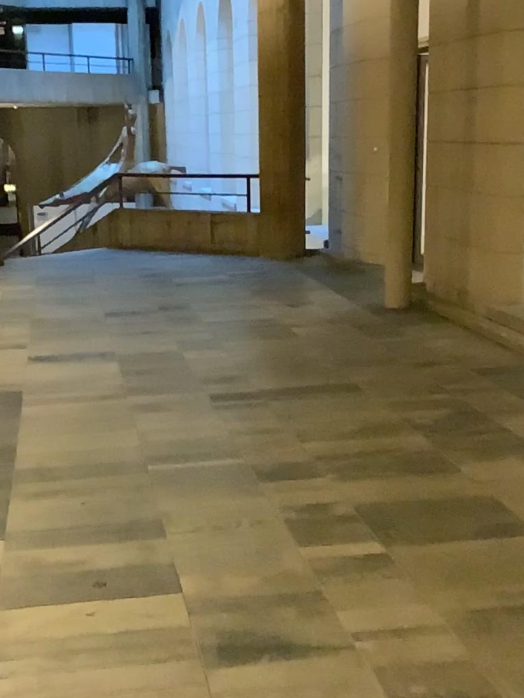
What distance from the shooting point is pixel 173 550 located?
12.8 feet

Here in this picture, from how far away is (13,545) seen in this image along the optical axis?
3966 millimetres

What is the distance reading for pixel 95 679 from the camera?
9.75ft

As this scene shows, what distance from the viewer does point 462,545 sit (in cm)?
393

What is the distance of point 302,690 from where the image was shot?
2917 millimetres

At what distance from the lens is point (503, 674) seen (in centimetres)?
299

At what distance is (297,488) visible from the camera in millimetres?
4557
